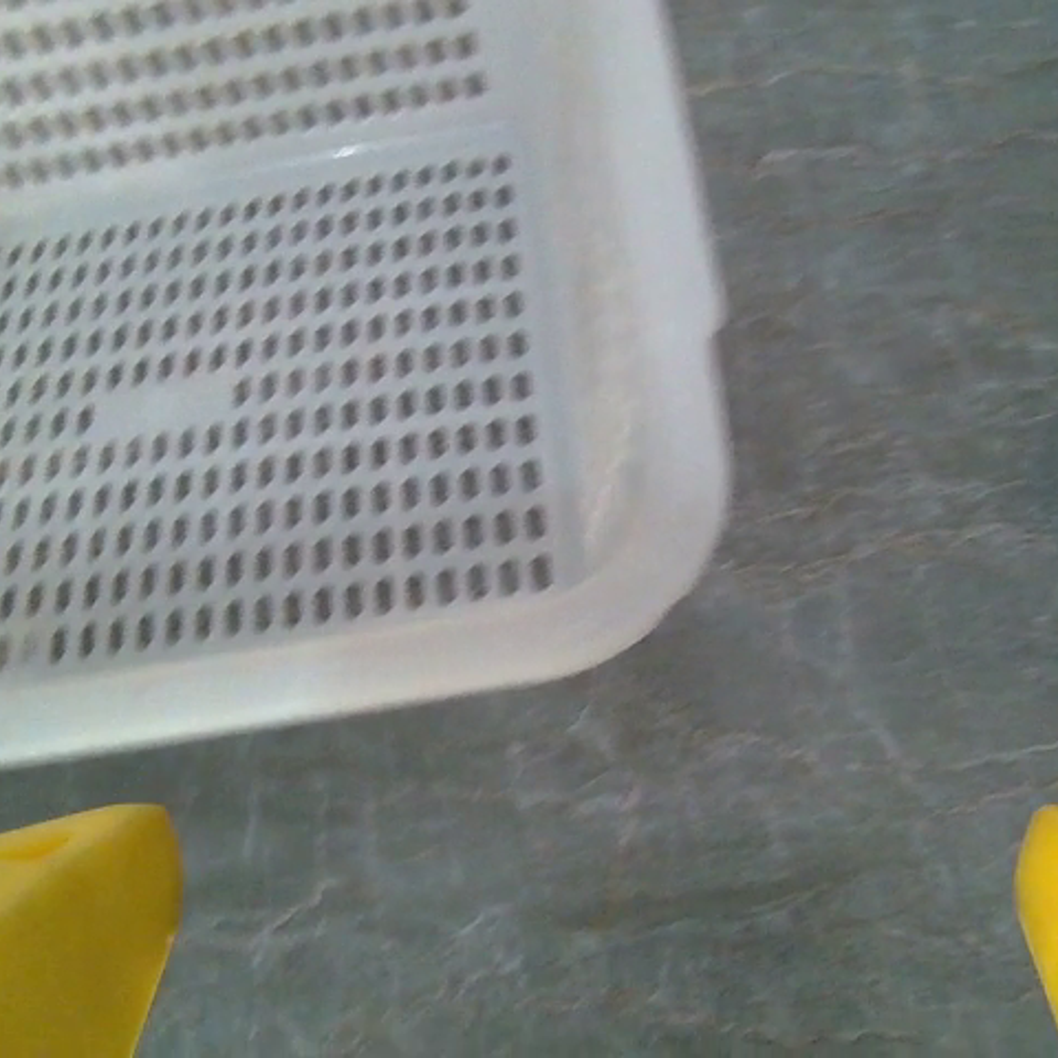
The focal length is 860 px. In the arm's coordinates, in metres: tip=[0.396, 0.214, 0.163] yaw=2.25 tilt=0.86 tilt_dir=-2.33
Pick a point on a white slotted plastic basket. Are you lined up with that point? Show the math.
White slotted plastic basket: pixel (303, 314)
Going straight down, the gripper lands at: (680, 867)
Gap right in the image ≈ -0.122 m
Gap up in the image ≈ 0.177 m
Image right, in the arm's axes = (cos(yaw), sin(yaw)) = (cos(2.25), sin(2.25)) = (-0.628, 0.778)
Image up, in the arm's axes = (-sin(yaw), cos(yaw)) = (-0.778, -0.628)
Move = gap right × image right + gap up × image up = -0.122 × (-0.628, 0.778) + 0.177 × (-0.778, -0.628) = (-0.061, -0.206) m
Target = tip + move = (0.396, 0.214) + (-0.061, -0.206) = (0.335, 0.008) m
Length of the move = √((-0.061)² + (-0.206)²) = 0.215 m
Lined up (within 0.02 m)? 0.215 ≥ 0.02, so no
